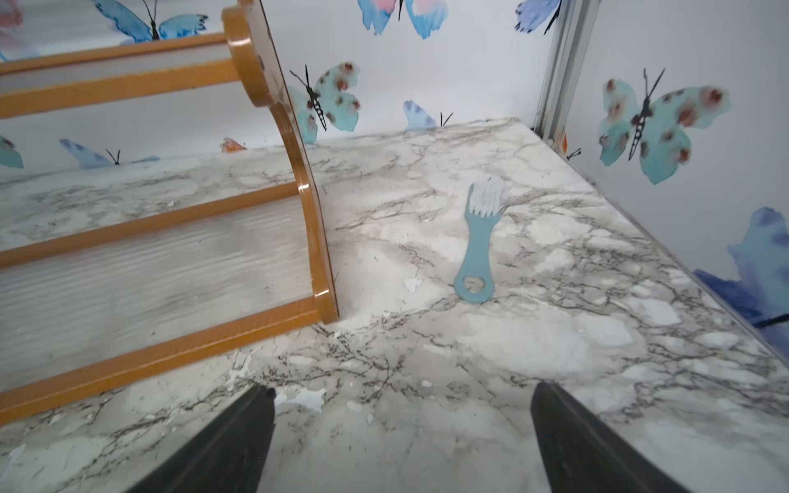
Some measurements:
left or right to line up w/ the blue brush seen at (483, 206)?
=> Right, judging by the image.
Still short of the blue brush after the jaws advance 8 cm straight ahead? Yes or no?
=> yes
